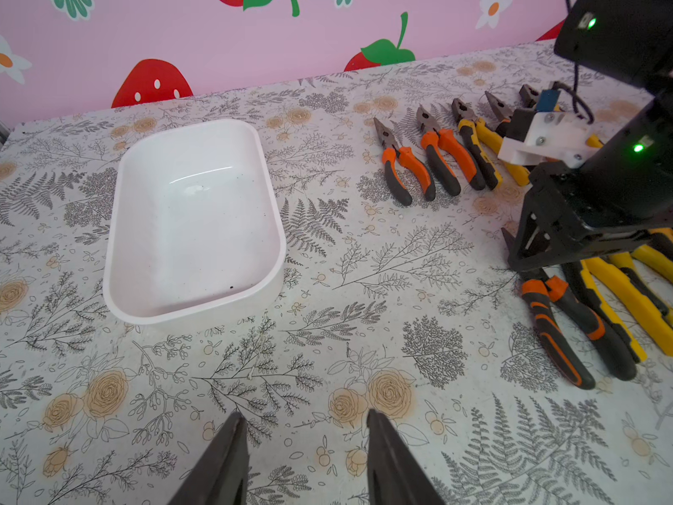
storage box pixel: x=192, y=315
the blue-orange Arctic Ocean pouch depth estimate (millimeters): no blue-orange Arctic Ocean pouch in this image
